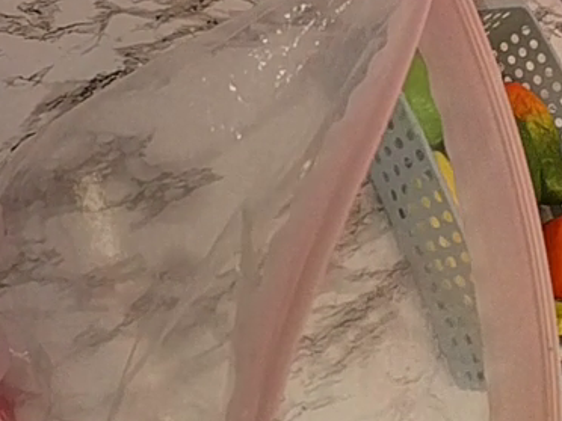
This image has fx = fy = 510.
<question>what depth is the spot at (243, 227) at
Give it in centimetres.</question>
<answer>From the lens, the spot at (243, 227) is about 34.9 cm away.</answer>
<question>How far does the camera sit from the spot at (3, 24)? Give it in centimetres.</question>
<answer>The distance between the lens and the spot at (3, 24) is 32.4 cm.</answer>
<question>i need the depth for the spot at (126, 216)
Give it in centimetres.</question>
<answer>The distance between the lens and the spot at (126, 216) is 32.1 cm.</answer>
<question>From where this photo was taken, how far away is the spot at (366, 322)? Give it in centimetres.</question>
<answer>The spot at (366, 322) appears at a camera distance of 36.3 cm.</answer>
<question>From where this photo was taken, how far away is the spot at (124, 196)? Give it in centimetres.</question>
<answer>In this image, the depth of the spot at (124, 196) is roughly 32.4 cm.</answer>
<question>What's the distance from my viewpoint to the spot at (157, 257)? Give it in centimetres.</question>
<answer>From the lens, the spot at (157, 257) is about 32.2 cm away.</answer>
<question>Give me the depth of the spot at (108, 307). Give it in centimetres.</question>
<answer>The range from the camera to the spot at (108, 307) is 30.2 cm.</answer>
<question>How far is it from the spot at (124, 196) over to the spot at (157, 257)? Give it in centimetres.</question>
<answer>The actual distance between the spot at (124, 196) and the spot at (157, 257) is close to 4.6 cm.</answer>
